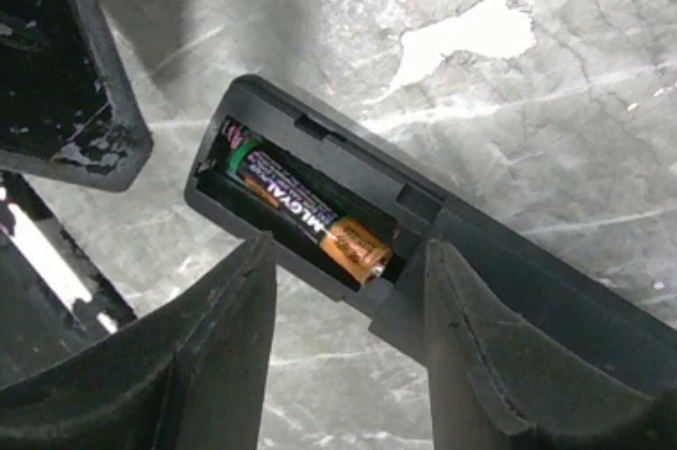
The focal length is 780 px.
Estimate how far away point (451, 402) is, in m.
0.09
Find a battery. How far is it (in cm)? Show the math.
Pixel: (349, 241)
Edges: (221, 137), (382, 269)
Size in the image = sqrt((382 - 221)^2 + (269 - 137)^2) = 208 px
Physical size: about 4.9 cm
Distance from the camera = focal length * physical size / size in the image = 780 * 4.9 / 208 = 18.4 cm
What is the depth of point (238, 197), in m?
0.18
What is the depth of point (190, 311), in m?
0.10
